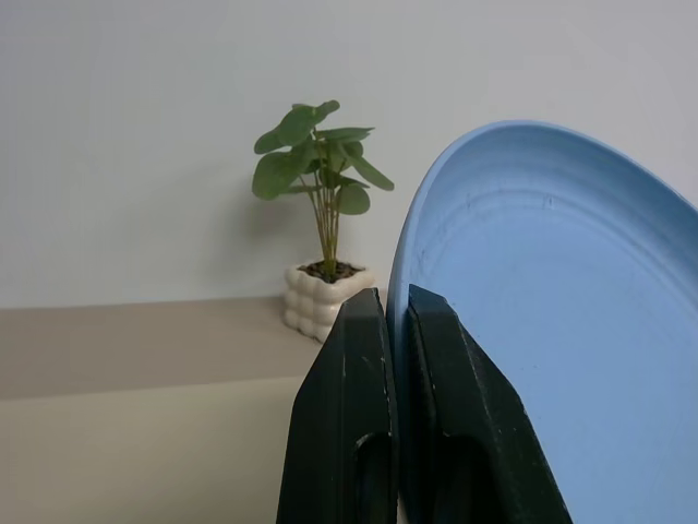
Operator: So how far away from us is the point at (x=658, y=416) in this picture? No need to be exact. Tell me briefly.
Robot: Seen from the camera, the point at (x=658, y=416) lies at a depth of 14 centimetres.
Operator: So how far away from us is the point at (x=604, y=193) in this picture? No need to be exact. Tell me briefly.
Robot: Seen from the camera, the point at (x=604, y=193) lies at a depth of 18 centimetres.
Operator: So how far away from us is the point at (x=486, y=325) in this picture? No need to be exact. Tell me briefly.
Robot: Seen from the camera, the point at (x=486, y=325) lies at a depth of 13 centimetres.
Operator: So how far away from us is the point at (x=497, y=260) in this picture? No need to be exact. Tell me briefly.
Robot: Seen from the camera, the point at (x=497, y=260) lies at a depth of 15 centimetres.
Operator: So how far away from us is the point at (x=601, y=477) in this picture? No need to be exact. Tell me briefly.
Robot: Seen from the camera, the point at (x=601, y=477) lies at a depth of 12 centimetres.
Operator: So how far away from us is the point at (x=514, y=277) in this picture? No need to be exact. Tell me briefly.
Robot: Seen from the camera, the point at (x=514, y=277) lies at a depth of 15 centimetres.
